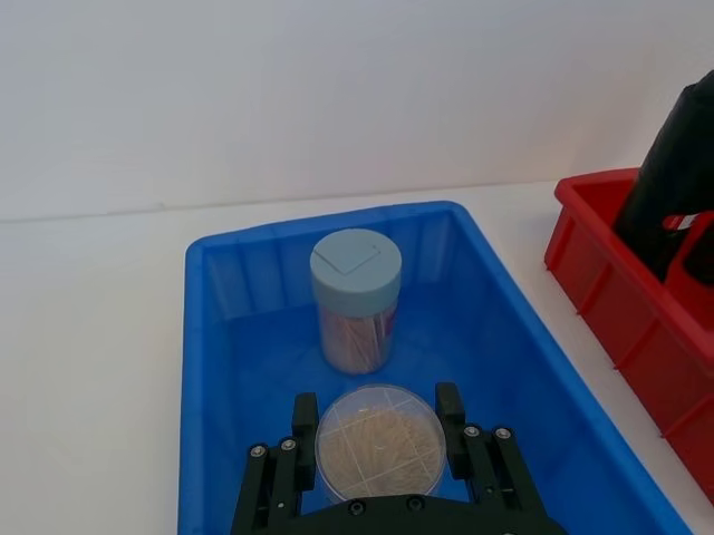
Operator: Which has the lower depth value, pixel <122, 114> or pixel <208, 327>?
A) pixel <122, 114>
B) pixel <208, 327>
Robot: B
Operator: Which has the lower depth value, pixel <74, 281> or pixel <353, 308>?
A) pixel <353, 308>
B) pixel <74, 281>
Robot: A
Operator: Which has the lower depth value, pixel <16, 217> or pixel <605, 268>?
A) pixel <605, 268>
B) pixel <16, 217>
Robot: A
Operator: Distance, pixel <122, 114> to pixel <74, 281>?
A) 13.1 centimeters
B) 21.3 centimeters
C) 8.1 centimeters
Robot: A
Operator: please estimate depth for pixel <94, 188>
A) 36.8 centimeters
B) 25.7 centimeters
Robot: A
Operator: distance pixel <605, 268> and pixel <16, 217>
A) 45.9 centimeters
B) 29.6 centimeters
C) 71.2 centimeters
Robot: A
